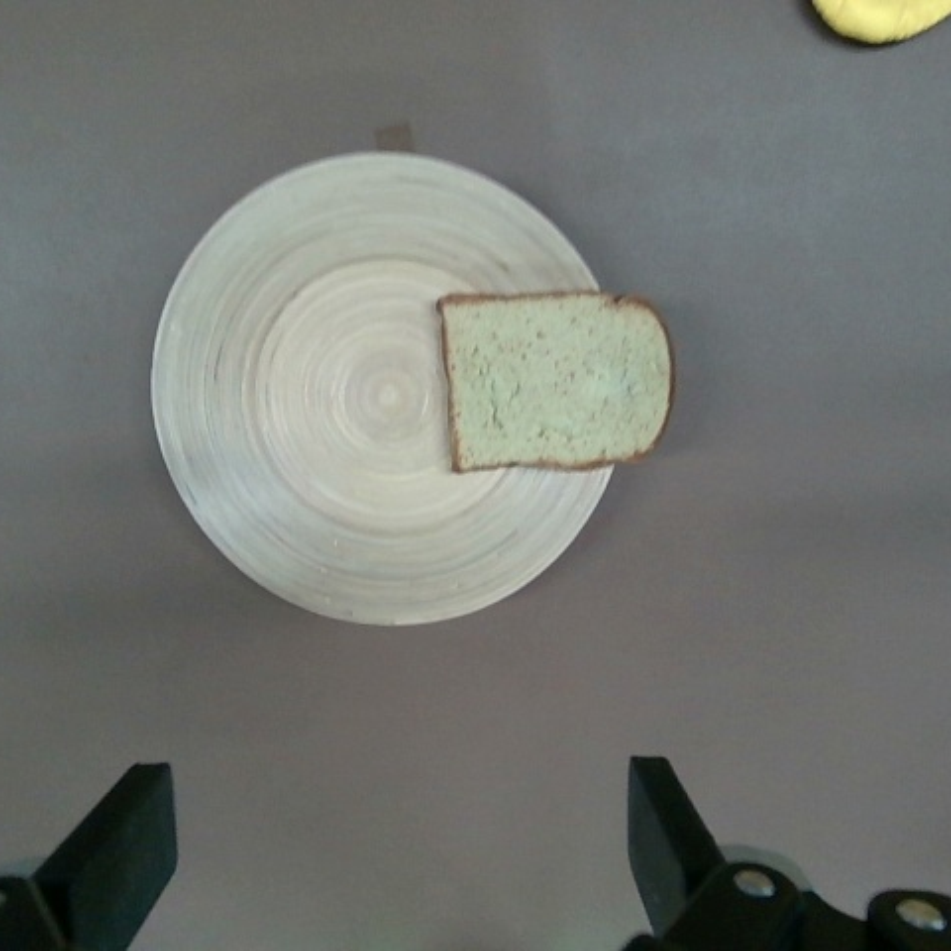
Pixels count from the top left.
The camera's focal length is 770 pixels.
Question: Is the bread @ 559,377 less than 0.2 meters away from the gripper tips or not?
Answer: No

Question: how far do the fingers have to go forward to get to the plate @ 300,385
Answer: 0.364 meters

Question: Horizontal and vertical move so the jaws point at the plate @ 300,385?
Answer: Left by 0.094 meters, up by 0.097 meters

